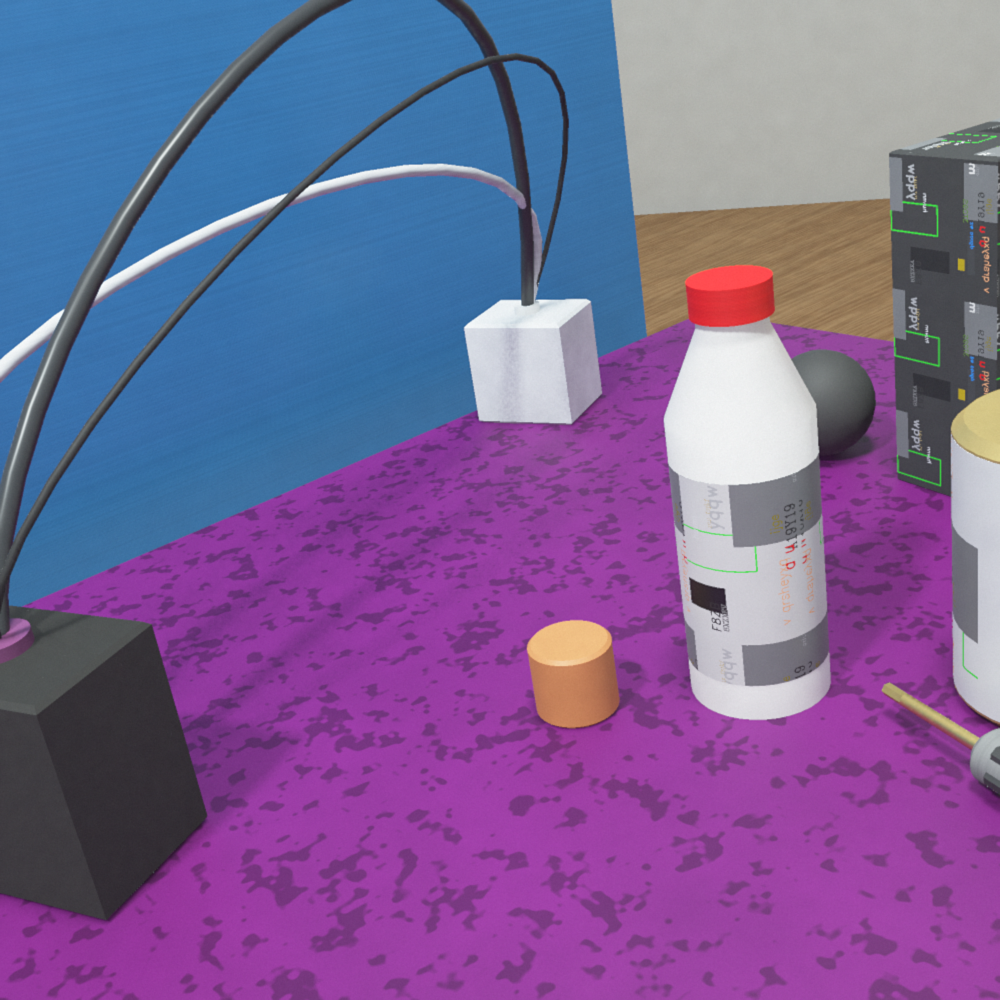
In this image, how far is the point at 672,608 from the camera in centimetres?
58.8

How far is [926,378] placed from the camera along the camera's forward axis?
0.634m

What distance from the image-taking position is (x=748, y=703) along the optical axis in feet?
1.638

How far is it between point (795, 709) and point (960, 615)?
0.071 metres

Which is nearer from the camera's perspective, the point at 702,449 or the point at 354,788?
the point at 702,449

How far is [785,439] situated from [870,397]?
253 millimetres

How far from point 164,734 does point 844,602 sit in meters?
0.289

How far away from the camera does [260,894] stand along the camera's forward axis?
1.480 feet

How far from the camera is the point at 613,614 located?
0.591 m

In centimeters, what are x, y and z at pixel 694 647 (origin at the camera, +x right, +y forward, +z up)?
(7.5, 50.8, -5.7)

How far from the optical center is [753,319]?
451 millimetres

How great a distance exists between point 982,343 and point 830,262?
281.4cm

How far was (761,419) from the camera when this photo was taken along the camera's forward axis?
45.4 cm

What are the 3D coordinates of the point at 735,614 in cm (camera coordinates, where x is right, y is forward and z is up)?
(8.6, 48.4, -4.2)

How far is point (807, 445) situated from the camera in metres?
0.465

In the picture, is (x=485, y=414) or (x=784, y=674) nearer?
(x=784, y=674)

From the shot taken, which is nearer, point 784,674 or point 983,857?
point 983,857
